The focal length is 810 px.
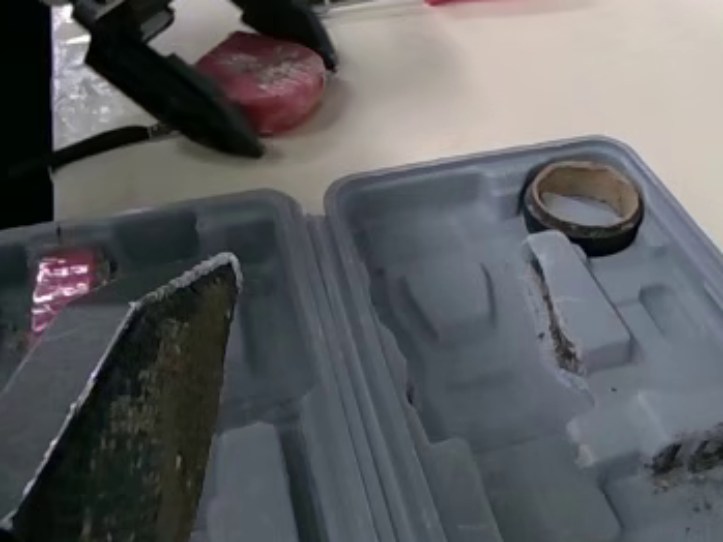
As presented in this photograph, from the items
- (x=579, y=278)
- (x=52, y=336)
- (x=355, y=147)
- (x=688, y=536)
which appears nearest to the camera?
(x=52, y=336)

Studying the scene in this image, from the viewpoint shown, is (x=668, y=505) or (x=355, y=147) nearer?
(x=668, y=505)

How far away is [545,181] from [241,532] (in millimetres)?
157

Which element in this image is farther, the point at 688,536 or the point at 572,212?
the point at 572,212

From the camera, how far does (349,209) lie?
0.937 ft

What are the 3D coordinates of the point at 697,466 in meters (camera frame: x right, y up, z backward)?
(0.087, -0.051, -0.207)

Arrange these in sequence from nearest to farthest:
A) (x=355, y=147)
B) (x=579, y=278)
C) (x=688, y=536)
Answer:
(x=688, y=536) < (x=579, y=278) < (x=355, y=147)

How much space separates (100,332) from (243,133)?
263 millimetres

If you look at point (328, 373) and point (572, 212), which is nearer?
point (328, 373)

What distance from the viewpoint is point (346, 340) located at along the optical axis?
9.40 inches

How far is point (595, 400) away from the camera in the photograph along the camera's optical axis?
0.733 feet

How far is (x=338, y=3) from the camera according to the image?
1.457ft

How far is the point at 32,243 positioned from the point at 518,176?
16.4 centimetres

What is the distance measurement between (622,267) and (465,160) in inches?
2.65

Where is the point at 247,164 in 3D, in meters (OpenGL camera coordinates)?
(-0.046, 0.043, -0.338)

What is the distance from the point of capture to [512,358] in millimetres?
239

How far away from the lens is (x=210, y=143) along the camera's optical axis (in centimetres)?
33.5

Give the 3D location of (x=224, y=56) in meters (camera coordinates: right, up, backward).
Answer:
(-0.058, 0.091, -0.350)

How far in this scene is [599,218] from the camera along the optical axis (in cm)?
27.9

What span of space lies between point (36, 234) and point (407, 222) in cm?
12.2

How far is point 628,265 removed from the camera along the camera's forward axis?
26.4cm

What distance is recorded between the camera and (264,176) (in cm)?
33.2

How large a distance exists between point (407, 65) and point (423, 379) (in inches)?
8.24
